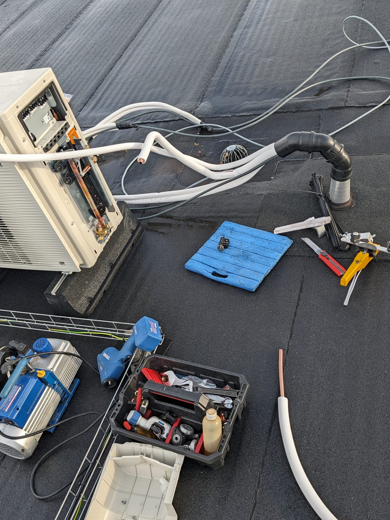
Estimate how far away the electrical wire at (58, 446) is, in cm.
156.5
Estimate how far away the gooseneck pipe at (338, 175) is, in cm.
212.5
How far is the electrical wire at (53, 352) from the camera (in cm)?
170.2
